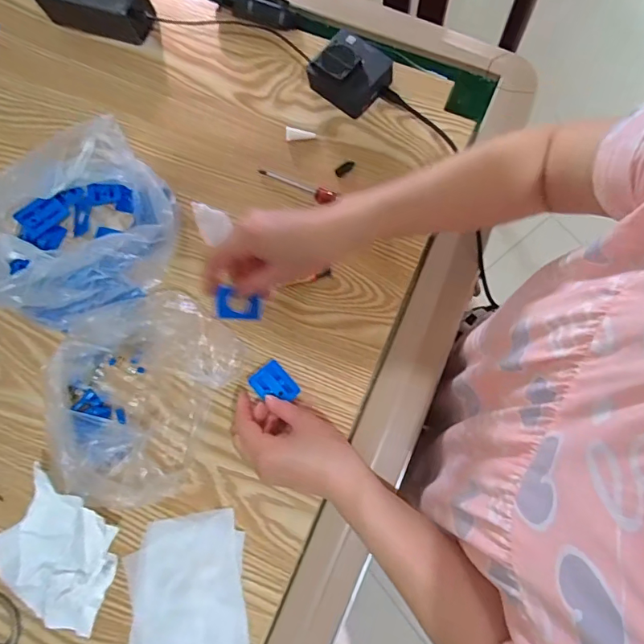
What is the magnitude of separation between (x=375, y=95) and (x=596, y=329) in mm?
384

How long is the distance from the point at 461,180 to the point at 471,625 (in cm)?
35.4

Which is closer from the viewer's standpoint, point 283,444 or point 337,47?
point 283,444

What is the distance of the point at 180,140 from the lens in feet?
1.856

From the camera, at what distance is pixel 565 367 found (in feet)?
0.993

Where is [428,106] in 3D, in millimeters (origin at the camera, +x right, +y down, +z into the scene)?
(129, -258, 541)

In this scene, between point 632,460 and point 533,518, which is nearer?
point 632,460

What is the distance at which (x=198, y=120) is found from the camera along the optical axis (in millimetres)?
568

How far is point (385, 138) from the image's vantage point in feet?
1.760

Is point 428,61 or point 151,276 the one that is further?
point 428,61

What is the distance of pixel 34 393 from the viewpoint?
20.52 inches

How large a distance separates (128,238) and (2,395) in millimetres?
218

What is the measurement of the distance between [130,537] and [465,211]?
0.440 m

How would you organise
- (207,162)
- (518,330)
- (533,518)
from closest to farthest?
(533,518)
(518,330)
(207,162)

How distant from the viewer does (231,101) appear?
56.7cm

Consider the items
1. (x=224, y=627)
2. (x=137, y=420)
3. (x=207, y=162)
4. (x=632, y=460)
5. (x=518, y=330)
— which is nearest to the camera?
(x=632, y=460)

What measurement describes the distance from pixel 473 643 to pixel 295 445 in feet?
0.655

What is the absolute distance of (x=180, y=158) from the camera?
562mm

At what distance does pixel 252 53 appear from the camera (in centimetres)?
58.0

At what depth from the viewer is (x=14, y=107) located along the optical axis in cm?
60.3

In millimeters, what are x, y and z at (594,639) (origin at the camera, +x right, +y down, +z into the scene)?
(136, 158, 223)

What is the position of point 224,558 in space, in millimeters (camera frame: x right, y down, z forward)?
(-90, 223, 461)

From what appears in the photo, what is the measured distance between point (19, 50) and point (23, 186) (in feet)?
0.815
